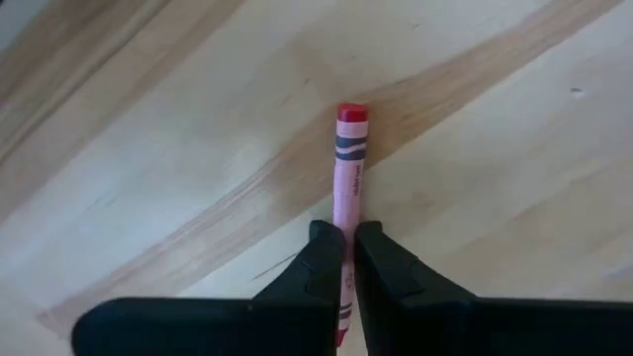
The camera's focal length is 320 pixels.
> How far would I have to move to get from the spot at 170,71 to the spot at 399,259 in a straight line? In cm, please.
7.2cm
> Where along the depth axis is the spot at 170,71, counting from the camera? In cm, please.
7.9cm
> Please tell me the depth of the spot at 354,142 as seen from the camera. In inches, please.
3.3in
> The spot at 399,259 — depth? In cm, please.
7.5cm
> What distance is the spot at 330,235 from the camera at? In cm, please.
9.0cm
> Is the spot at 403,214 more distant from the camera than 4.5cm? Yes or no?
yes
